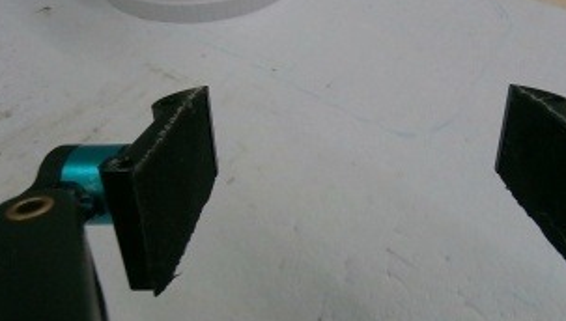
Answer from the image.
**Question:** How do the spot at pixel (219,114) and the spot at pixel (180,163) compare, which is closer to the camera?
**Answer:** The spot at pixel (180,163)

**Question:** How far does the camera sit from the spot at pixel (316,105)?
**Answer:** 23.7 centimetres

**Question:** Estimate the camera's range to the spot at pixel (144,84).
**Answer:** 25.5 centimetres

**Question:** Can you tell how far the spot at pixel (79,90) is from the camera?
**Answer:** 25.4 centimetres

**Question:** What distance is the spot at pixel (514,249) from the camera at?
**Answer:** 17.7 centimetres

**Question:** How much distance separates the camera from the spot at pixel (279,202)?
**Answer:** 19.7 centimetres

